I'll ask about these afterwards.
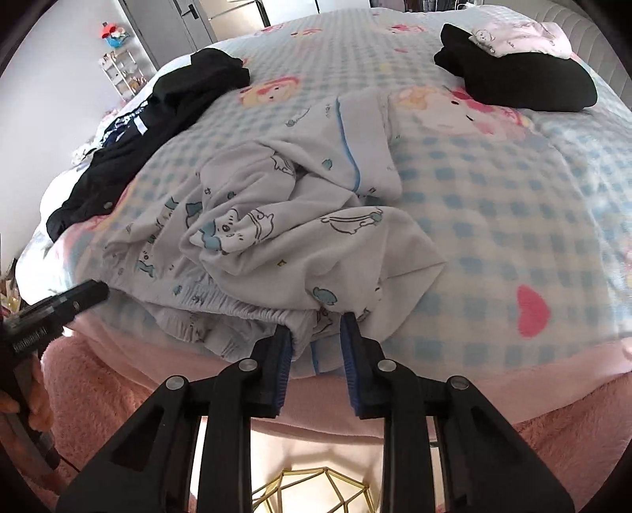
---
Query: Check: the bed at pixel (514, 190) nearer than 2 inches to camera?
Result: No
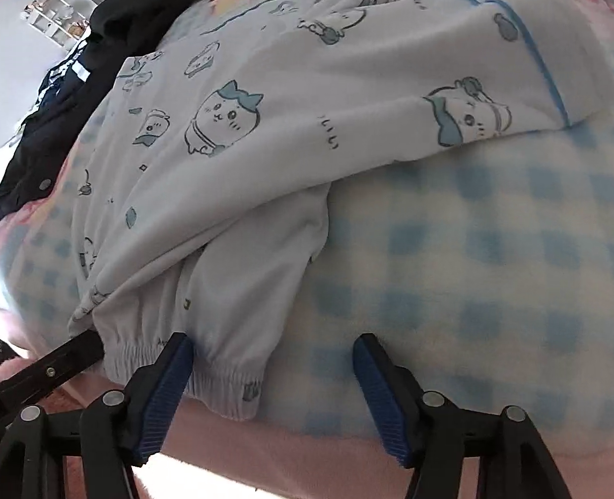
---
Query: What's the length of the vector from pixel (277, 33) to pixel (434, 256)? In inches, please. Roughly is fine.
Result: approx 7 inches
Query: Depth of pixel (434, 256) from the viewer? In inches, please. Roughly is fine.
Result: Pixel (434, 256) sits about 4 inches away.
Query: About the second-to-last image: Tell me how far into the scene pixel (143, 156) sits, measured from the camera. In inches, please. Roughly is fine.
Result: Maybe 12 inches.
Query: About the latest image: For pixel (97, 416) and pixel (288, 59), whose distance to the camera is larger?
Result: Pixel (288, 59) is the farther one.
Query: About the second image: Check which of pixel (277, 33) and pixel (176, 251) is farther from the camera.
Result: Pixel (277, 33) is farther.
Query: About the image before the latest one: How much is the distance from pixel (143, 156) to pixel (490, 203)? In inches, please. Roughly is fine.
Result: Close to 19 inches.
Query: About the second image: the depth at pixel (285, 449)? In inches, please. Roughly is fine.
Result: I'd estimate 4 inches.
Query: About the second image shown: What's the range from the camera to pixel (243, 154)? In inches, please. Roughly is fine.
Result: That's 4 inches.
